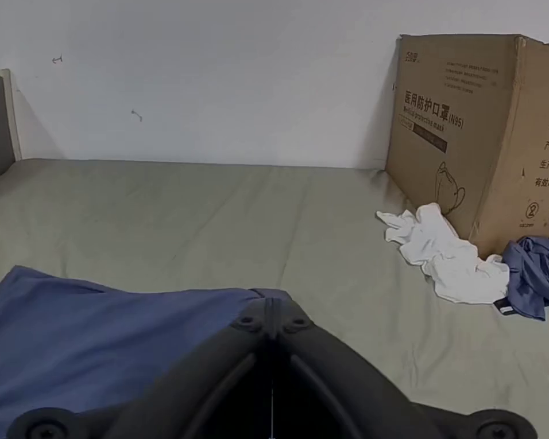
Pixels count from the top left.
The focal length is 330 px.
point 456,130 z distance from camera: 68cm
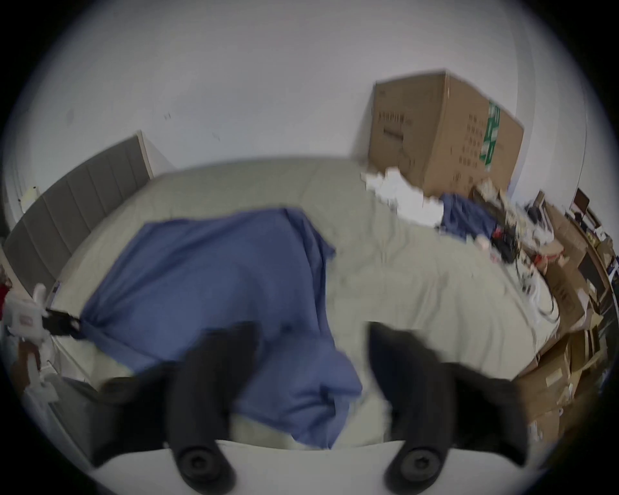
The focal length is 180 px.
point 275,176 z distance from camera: 72cm
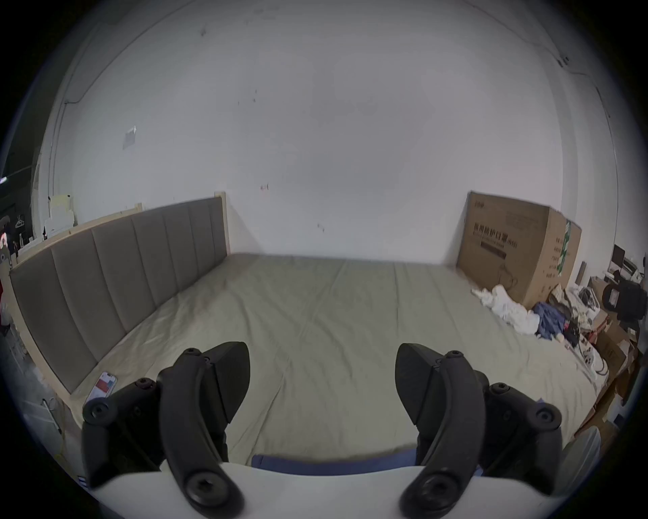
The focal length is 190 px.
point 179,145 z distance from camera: 90cm
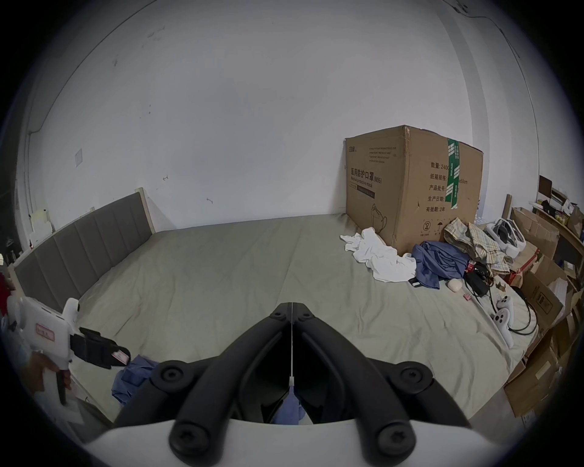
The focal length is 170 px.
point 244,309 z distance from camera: 44cm
